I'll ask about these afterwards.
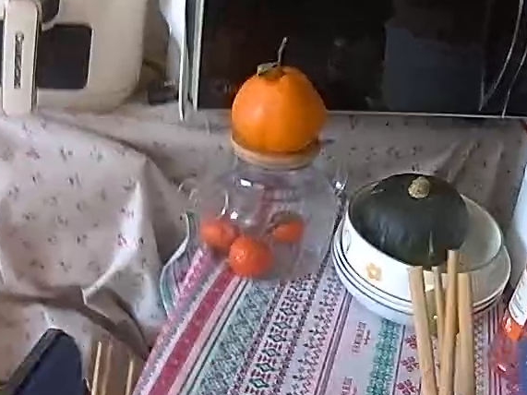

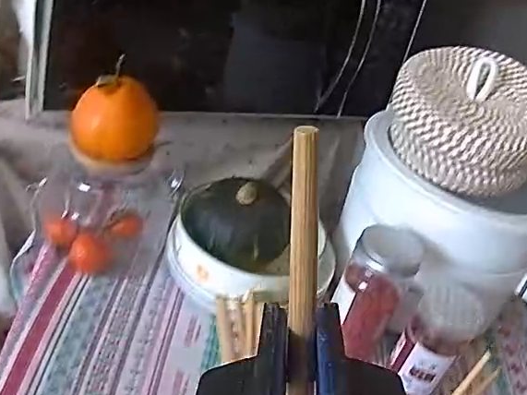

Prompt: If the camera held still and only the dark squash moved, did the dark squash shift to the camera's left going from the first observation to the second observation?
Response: Yes.

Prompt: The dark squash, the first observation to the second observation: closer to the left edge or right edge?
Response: Left edge.

